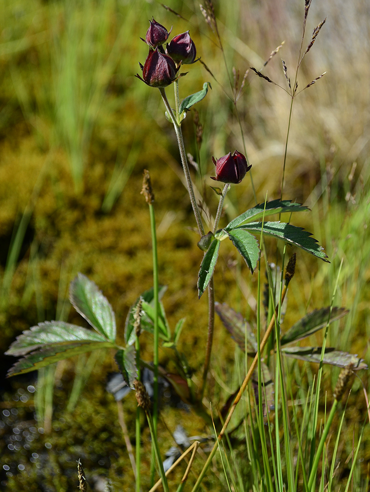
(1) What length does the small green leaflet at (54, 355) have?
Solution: Looks like 1.8 inches.
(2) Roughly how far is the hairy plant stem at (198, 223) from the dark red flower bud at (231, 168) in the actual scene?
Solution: Roughly 1.3 inches in a straight line.
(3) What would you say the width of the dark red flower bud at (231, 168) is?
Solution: Around 0.6 inches, I'd say.
